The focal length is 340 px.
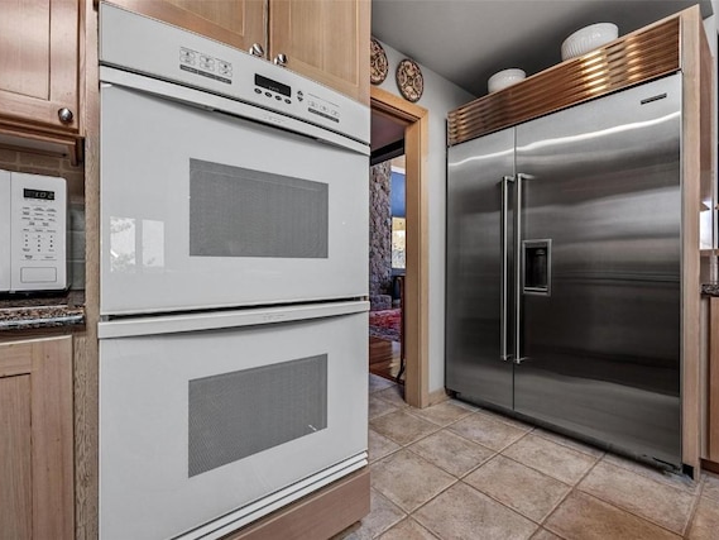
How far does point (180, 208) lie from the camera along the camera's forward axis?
80 cm

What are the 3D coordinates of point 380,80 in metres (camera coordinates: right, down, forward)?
(0.13, -1.16, 2.10)

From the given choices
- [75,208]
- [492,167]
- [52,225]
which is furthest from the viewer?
[492,167]

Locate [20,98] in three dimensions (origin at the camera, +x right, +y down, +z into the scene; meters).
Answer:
(-0.76, -0.39, 0.76)

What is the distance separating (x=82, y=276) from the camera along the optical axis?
118cm

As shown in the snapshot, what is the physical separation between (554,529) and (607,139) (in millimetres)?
1762

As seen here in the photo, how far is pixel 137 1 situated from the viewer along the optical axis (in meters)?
0.78

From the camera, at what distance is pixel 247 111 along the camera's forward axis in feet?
2.90

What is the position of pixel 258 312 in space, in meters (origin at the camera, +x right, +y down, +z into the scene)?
(-0.27, 0.12, 0.92)

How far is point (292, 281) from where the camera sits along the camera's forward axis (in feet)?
3.27

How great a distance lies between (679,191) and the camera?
155cm

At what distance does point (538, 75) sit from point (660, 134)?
0.72 metres

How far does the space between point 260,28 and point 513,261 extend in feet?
5.84

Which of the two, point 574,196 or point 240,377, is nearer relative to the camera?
point 240,377

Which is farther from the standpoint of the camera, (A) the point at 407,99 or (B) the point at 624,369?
(A) the point at 407,99

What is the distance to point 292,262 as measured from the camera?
1.00 metres

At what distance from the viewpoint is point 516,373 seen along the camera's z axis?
2.12 metres

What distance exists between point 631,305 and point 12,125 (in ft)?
7.75

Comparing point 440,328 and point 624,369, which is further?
point 440,328

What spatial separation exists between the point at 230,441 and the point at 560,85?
230 centimetres

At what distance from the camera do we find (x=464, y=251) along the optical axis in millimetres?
2385

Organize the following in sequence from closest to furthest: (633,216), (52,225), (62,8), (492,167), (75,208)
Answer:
(62,8) → (52,225) → (75,208) → (633,216) → (492,167)

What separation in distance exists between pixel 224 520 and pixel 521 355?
1.80 meters
